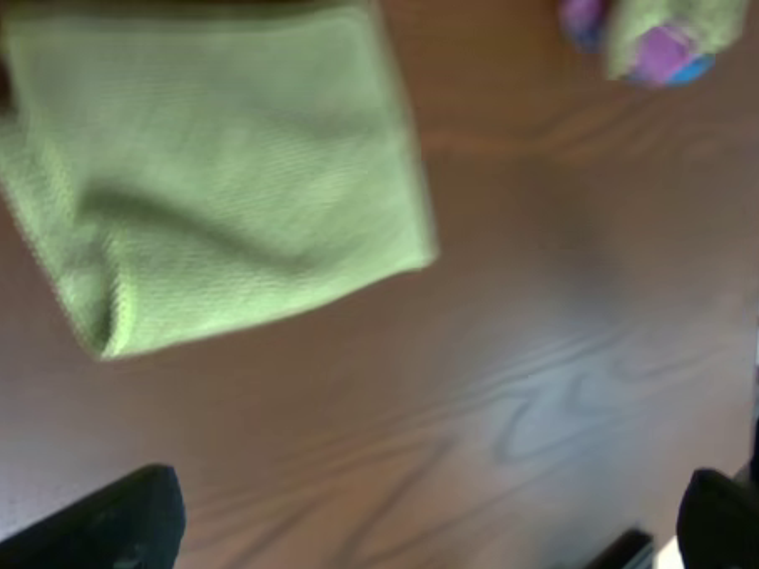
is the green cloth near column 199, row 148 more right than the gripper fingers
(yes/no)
no
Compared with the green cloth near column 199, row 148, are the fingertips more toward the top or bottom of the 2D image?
bottom
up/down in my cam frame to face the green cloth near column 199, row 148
up
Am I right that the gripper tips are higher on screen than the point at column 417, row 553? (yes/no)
yes
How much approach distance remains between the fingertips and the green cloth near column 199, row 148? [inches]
about 5.2 inches
